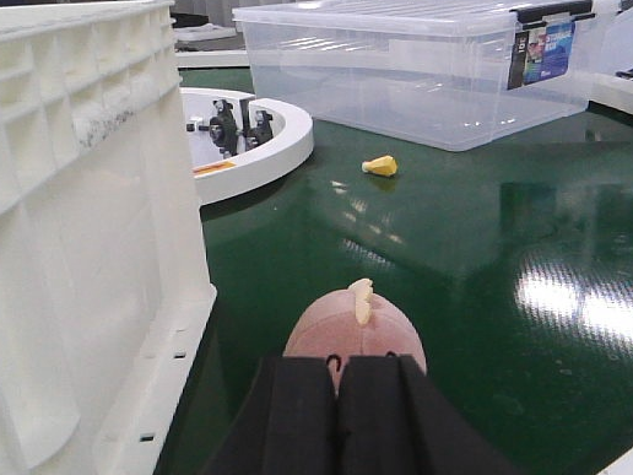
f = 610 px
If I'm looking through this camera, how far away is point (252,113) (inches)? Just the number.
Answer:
40.3
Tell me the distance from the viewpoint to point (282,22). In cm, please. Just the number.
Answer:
101.2
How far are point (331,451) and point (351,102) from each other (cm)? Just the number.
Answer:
90.7
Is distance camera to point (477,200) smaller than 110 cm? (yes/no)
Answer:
yes
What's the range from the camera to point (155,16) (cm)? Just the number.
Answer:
35.5
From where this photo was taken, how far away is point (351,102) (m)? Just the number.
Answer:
0.960
